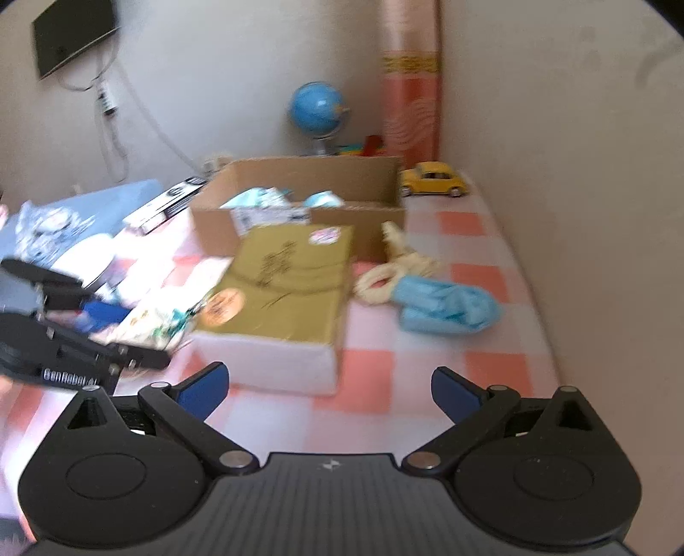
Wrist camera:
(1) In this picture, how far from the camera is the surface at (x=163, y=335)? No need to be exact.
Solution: 221 millimetres
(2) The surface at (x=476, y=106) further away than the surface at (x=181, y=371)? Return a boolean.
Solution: true
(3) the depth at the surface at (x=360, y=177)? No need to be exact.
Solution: 391 millimetres
